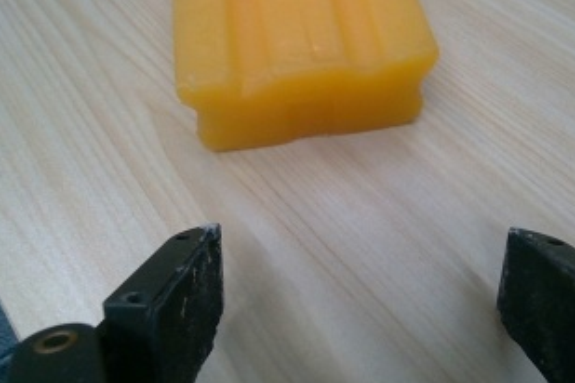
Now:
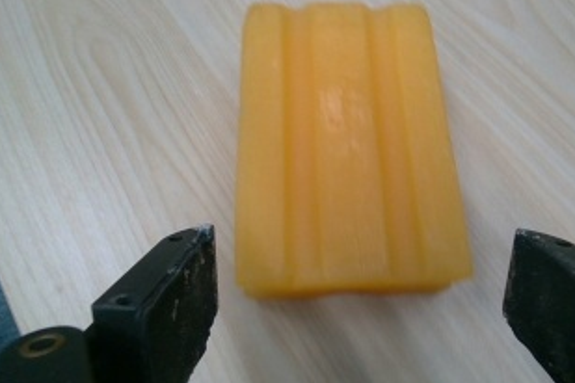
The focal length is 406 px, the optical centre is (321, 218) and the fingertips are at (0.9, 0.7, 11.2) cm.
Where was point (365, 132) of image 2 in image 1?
out of view
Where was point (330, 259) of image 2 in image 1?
[279, 58]
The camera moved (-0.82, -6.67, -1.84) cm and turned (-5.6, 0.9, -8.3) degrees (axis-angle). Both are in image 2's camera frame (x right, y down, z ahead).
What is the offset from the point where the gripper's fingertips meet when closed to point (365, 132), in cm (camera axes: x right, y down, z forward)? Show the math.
Match in image 1: out of view, so can't triangulate
Estimated depth ≈ 13.6 cm
Right of the camera = (x - centre x) · depth / focal length = (365 - 321) · 13.6 / 406 = 1.5 cm
Down from the camera = (y - centre y) · depth / focal length = (132 - 218) · 13.6 / 406 = -2.9 cm
From the fingertips = (right, down, depth) - fingertips = (1.5, -2.9, 13.6) - (0.9, 0.7, 11.2) = (0.6, -3.6, 2.4) cm
Between the fingers? no
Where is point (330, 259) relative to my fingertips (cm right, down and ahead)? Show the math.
Match in image 1: (279, 58)
Lens distortion: small
Corrected for the turn = (279, 58) rotated by (5.6, -0.9, 8.3) degrees = (298, 5)
Disparity in y = 5 - 259 = -254 px
Pixels from centre = 5 - 218 = -213 px
Depth = (focal length · move down - pixels from centre · move ahead) / disparity = (406 · (-6.67) - (-213) · (-1.84)) / (-254) = (-2708.02 - 391.92) / (-254) = -3099.94 / (-254) = 12.2 cm
Right of the camera = (x - centre x) · depth / focal length = (330 - 321) · 12.2 / 406 = 0.3 cm
Down from the camera = (y - centre y) · depth / focal length = (259 - 218) · 12.2 / 406 = 1.2 cm
From the fingertips = (right, down, depth) - fingertips = (0.3, 1.2, 12.2) - (0.9, 0.7, 11.2) = (-0.6, 0.5, 1.0) cm
Between the fingers? maybe
